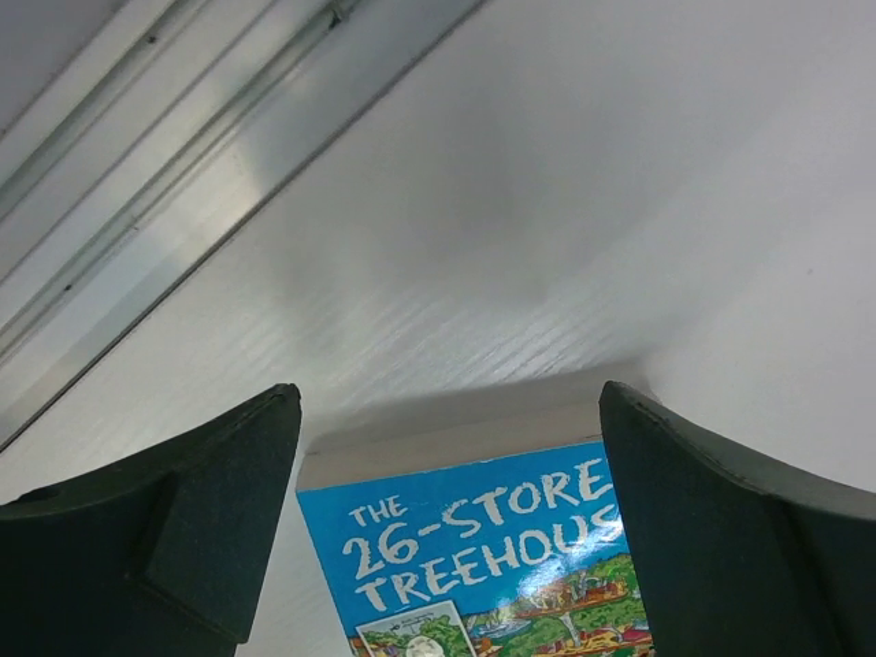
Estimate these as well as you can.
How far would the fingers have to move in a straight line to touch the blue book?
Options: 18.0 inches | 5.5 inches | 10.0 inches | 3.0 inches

3.0 inches

